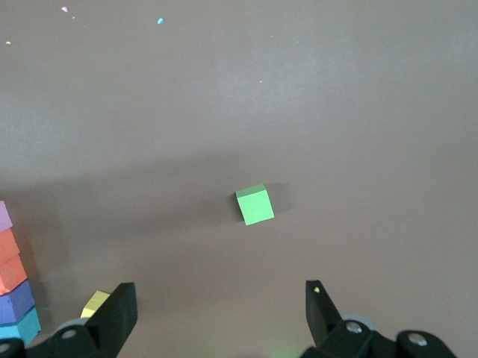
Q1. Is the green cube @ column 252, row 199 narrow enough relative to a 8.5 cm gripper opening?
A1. yes

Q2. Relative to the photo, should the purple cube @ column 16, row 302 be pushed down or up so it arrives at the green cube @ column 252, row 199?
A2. up

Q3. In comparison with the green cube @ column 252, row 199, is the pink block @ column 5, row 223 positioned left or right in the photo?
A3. left

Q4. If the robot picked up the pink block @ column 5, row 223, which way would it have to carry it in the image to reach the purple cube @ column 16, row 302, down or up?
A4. down

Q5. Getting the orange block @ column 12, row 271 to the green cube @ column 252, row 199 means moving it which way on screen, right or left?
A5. right

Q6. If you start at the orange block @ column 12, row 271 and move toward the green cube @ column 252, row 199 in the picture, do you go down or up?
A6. up

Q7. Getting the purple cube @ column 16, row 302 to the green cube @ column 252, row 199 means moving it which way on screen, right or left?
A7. right

